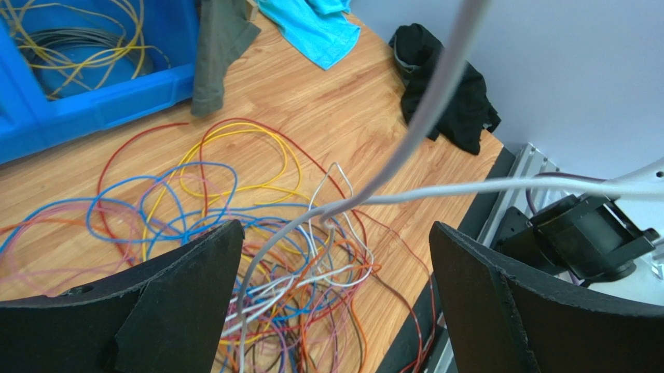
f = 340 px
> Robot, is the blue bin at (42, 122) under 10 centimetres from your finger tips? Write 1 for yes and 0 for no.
0
